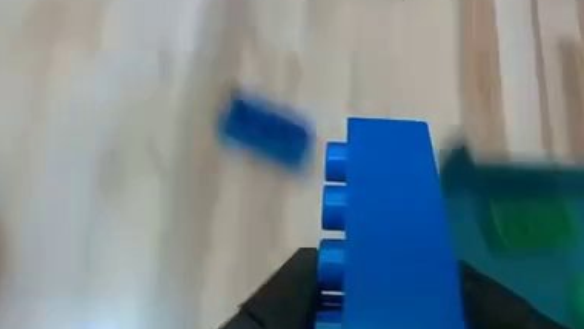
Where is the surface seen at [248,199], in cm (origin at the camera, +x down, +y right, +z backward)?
(2.5, -3.0, -35.3)

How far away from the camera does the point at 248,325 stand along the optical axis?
68 millimetres

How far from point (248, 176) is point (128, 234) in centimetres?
9.0

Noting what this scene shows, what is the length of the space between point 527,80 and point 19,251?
41.6 cm

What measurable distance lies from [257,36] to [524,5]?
26.0 centimetres

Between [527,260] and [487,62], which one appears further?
[487,62]

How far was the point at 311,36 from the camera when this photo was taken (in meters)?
0.41

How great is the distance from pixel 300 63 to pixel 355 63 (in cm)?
4.6

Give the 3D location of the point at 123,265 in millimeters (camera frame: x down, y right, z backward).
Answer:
(65, -108, -324)

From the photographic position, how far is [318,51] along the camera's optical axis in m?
0.41

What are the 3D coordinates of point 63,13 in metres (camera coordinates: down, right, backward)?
(-0.114, -0.172, -0.389)

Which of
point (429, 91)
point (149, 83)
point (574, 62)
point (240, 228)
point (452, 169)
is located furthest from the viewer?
point (574, 62)

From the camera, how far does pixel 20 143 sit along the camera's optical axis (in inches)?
13.63

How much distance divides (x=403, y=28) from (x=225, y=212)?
22.5 centimetres

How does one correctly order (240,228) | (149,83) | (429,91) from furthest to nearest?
(429,91)
(149,83)
(240,228)

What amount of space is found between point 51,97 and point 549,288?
15.12 inches

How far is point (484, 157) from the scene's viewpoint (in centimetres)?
39.2

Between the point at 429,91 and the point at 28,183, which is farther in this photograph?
the point at 429,91

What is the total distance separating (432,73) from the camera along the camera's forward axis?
1.373ft

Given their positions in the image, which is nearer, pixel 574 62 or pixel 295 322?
pixel 295 322

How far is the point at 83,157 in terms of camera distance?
1.143 feet

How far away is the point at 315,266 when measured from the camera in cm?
9.1

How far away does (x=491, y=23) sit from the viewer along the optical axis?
1.476 feet
